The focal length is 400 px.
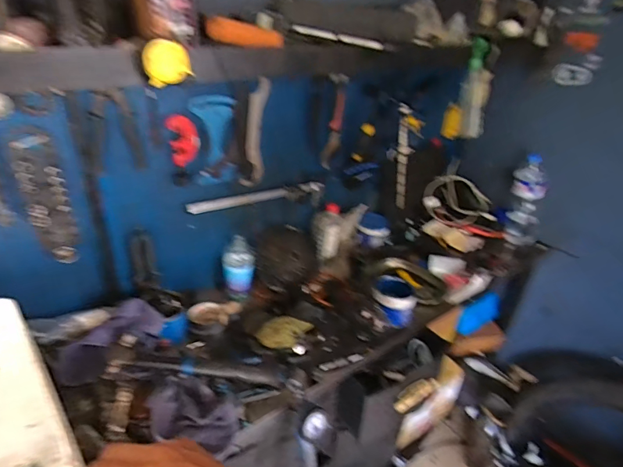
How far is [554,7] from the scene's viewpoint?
120.7 centimetres

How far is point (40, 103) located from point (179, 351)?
1.830 ft

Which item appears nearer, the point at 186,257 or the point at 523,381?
the point at 186,257

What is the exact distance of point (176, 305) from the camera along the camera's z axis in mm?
905

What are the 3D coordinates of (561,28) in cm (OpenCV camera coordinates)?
(79.9, -65.6, 128.2)

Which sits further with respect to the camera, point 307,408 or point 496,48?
point 496,48

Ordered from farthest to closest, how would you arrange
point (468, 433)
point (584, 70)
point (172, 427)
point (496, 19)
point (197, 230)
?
point (468, 433) → point (584, 70) → point (496, 19) → point (197, 230) → point (172, 427)

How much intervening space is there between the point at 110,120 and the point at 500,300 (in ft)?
4.60

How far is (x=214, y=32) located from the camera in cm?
60.4

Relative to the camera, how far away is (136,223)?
86.0cm

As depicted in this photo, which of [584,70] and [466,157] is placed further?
[466,157]

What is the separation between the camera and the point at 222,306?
96.3 centimetres

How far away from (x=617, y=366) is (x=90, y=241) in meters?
1.58

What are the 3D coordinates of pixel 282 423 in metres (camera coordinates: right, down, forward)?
(-0.058, 0.376, 0.792)

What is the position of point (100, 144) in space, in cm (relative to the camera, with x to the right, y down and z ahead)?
(-39.5, -16.6, 75.2)

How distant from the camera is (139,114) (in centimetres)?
77.4

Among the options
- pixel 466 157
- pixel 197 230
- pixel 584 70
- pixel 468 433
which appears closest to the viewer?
pixel 197 230

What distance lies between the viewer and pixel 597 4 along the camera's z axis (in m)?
1.15

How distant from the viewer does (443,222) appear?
1398mm

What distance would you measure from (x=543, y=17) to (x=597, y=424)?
4.354ft

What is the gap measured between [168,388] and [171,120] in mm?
522

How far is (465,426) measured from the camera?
1681 mm

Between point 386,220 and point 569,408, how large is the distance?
0.91 metres
